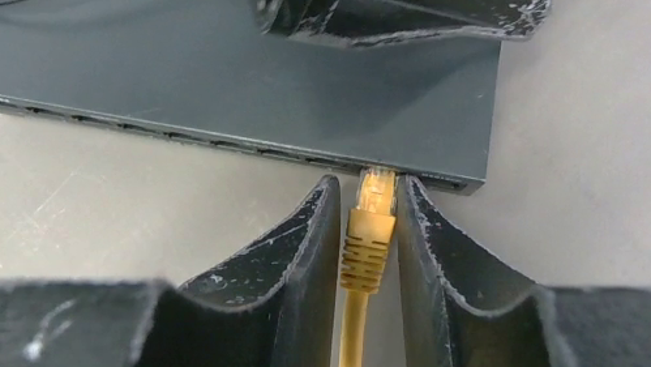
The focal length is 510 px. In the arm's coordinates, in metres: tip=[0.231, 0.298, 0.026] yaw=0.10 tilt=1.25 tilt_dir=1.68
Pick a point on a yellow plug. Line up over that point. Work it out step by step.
Yellow plug: at (372, 221)
Spot straight below the gripper: (369, 187)
Gap right in the picture ≈ 0.001 m
Gap up in the picture ≈ -0.011 m
Picture right, in the arm's axes = (cos(yaw), sin(yaw)) = (cos(0.10), sin(0.10)) = (0.995, 0.100)
Picture up, in the arm's axes = (-sin(yaw), cos(yaw)) = (-0.100, 0.995)
Move = gap right × picture right + gap up × picture up = 0.001 × (0.995, 0.100) + (-0.011) × (-0.100, 0.995) = (0.002, -0.011) m
Goal = tip + move = (0.231, 0.298) + (0.002, -0.011) = (0.233, 0.287) m
Length of the move = √(0.002² + (-0.011)²) = 0.011 m
Already lined up (within 0.02 m)? 0.011 < 0.02, so yes
